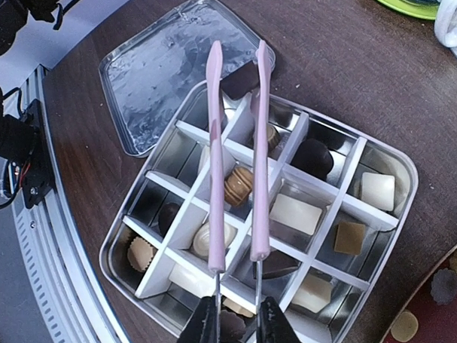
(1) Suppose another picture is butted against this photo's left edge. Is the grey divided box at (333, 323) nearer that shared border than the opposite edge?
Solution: no
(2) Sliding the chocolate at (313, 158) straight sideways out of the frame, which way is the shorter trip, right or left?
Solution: right
